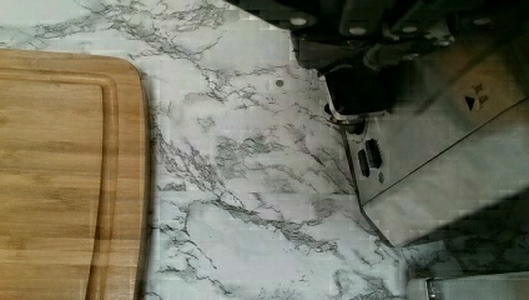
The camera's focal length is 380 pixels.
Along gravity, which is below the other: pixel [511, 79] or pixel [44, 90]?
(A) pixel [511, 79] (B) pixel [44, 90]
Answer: B
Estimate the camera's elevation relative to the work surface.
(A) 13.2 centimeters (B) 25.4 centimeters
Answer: B
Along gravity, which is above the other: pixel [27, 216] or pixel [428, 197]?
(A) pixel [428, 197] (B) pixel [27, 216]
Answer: A
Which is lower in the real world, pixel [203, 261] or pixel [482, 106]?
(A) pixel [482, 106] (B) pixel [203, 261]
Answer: B
